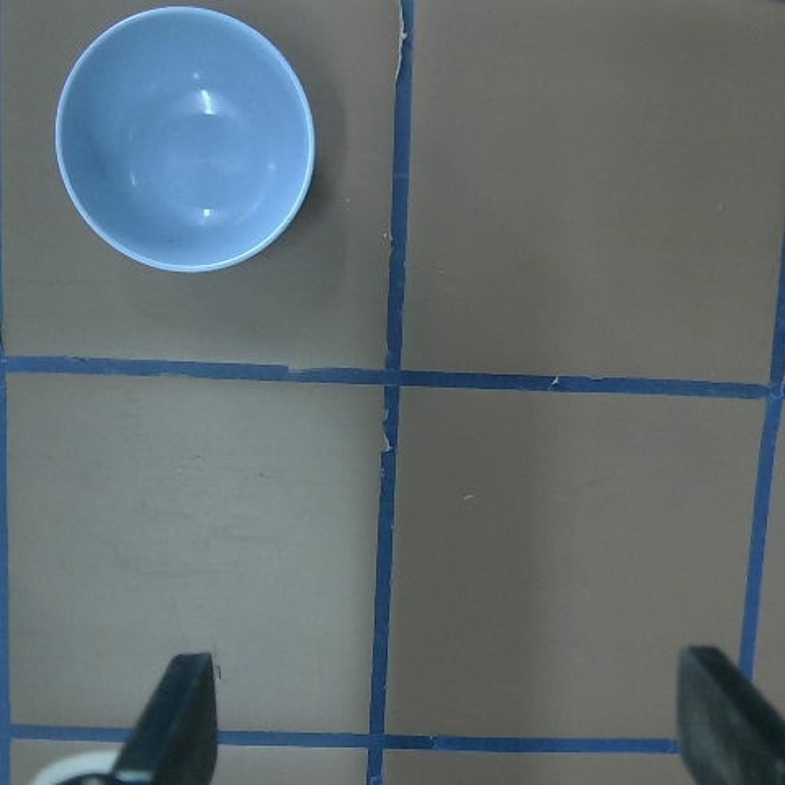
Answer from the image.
Prompt: lateral/vertical alignment correction for the blue bowl at <187, 143>
Response: left: 129 mm and up: 172 mm

Prompt: If I'm looking through this camera, how far away is the blue bowl at <187, 143>?
Response: 443 mm

